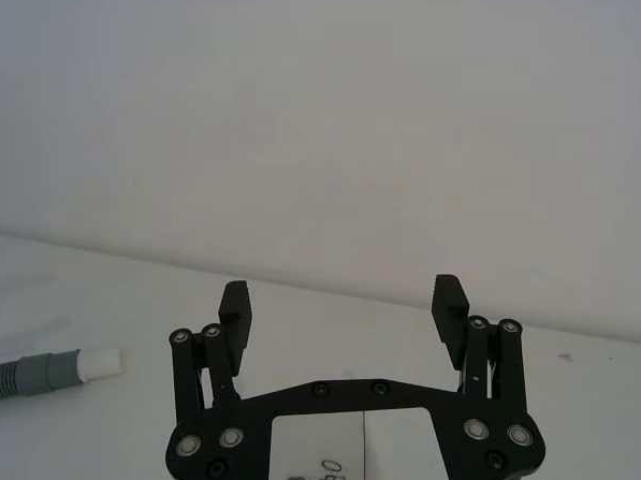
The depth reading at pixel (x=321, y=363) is 0.354 m.
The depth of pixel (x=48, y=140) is 0.454 m.
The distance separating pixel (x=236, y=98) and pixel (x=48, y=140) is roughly 0.229 m.
